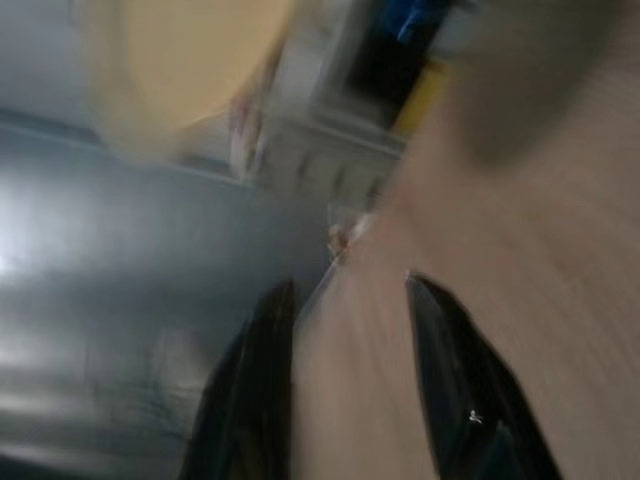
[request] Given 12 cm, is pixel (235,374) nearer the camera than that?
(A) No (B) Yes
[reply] (B) Yes
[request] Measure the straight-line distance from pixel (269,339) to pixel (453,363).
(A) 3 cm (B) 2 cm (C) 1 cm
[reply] (A) 3 cm
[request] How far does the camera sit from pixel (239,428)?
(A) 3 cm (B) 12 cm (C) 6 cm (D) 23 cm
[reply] (C) 6 cm
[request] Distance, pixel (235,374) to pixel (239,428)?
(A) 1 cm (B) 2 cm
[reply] (A) 1 cm
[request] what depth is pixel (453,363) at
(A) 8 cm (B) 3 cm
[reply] (A) 8 cm
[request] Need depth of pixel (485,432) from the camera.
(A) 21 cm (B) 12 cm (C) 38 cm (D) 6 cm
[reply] (D) 6 cm
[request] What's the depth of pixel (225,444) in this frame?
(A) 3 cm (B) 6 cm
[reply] (B) 6 cm
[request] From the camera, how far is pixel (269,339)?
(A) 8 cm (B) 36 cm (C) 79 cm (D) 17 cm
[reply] (A) 8 cm
